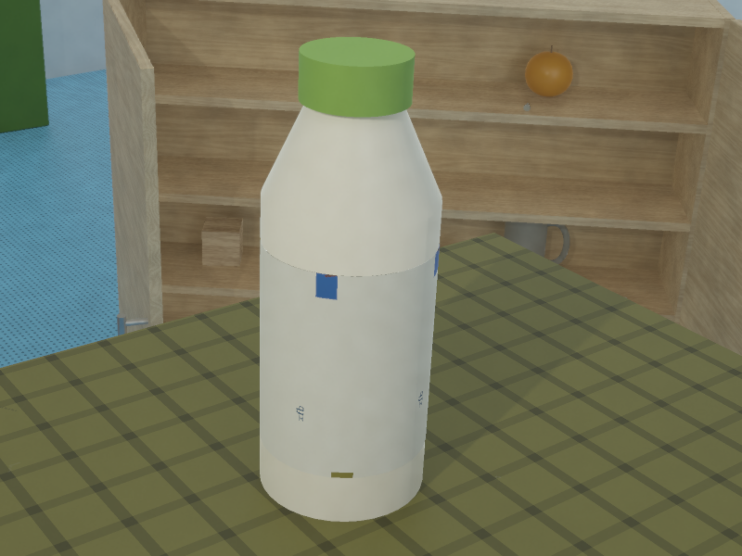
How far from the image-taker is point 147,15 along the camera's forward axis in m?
1.771

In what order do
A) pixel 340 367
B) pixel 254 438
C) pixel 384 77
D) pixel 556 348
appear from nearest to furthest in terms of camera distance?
1. pixel 384 77
2. pixel 340 367
3. pixel 254 438
4. pixel 556 348

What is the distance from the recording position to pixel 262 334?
1.096 ft

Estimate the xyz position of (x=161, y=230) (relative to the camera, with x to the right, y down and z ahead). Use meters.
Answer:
(-0.336, -0.077, 1.917)

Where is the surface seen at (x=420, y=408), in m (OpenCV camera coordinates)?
(0.014, 0.037, 0.340)

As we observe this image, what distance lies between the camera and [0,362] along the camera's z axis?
215.9cm

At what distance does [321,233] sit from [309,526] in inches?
3.51

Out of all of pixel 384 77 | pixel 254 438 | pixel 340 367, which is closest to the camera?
pixel 384 77

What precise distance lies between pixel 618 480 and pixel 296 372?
0.111m

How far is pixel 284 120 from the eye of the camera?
182.9 cm

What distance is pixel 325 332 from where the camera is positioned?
31.6cm

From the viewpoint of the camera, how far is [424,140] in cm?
183.1

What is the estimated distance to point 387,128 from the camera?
0.305m

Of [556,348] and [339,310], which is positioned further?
[556,348]

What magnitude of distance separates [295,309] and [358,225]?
0.102ft

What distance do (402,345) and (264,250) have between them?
45 mm

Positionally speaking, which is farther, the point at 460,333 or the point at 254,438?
the point at 460,333

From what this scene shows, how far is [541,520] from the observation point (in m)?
0.346

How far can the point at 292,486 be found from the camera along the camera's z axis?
0.341 m

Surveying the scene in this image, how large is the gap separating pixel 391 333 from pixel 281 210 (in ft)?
0.145

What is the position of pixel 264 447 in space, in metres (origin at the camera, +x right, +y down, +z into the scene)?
(-0.031, 0.049, 0.348)

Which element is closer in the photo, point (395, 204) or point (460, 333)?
point (395, 204)
